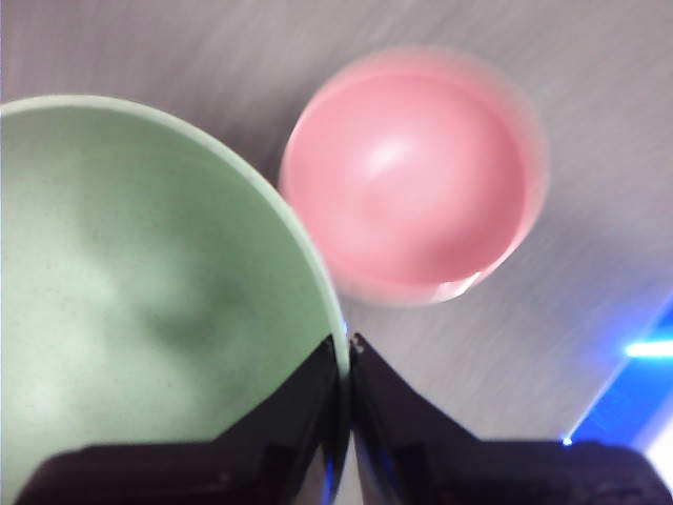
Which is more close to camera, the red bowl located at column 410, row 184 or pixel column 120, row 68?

the red bowl located at column 410, row 184

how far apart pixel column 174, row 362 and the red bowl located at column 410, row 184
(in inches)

~8.8 in

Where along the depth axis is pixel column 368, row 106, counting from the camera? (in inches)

~13.1 in

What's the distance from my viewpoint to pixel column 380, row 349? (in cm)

~35.8 cm

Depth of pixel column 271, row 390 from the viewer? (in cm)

~16.7 cm

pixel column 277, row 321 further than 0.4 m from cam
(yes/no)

no

